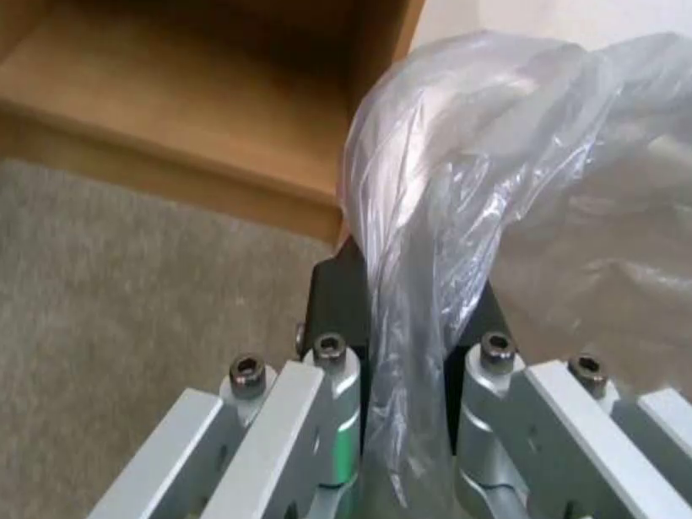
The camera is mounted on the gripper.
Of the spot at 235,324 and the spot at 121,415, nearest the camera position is the spot at 121,415.
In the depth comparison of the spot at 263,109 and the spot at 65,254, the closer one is the spot at 65,254.
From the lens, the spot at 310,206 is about 491mm away.
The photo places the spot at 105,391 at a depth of 369mm.
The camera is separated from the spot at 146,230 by 457mm.
